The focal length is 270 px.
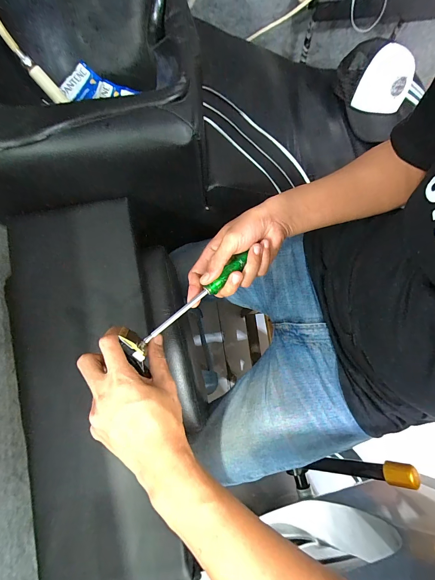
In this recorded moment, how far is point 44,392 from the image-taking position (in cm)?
40.6

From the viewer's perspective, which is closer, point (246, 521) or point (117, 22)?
point (246, 521)

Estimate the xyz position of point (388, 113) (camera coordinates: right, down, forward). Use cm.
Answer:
(44.5, -45.8, 70.6)

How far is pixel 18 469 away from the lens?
1.626 ft

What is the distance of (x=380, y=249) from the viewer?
14.46 inches

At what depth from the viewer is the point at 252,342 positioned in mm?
946

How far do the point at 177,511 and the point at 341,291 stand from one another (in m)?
0.365

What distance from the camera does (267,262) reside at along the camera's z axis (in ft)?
1.162

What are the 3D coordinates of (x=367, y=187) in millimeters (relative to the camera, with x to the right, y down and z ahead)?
(206, -140, 373)

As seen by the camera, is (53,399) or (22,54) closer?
(53,399)

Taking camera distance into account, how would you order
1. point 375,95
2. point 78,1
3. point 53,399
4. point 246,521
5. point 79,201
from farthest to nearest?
point 375,95
point 78,1
point 79,201
point 53,399
point 246,521

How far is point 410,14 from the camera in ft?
2.472

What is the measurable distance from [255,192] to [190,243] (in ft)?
0.661

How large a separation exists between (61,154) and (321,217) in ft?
1.260

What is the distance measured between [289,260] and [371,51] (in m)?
0.620

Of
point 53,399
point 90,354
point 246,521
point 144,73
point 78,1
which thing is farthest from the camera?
point 144,73

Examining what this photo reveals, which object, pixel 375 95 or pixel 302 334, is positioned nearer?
pixel 302 334

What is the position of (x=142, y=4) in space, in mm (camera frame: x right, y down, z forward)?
(-144, -547, 520)

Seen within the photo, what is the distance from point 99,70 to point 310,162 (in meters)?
0.543

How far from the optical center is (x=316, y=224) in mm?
388

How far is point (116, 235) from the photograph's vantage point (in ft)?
1.546

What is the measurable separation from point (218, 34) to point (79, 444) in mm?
900

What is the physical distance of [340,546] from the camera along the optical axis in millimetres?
440
